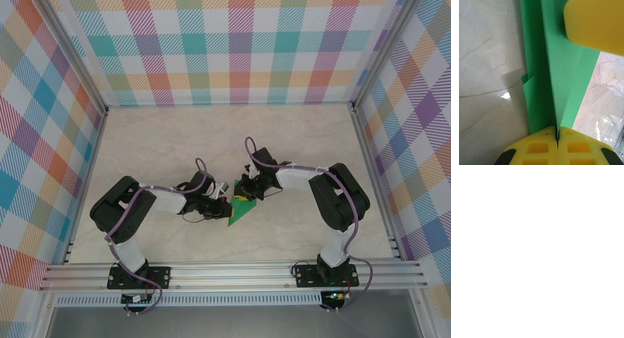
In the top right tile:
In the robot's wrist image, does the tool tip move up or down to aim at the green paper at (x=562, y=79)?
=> Up
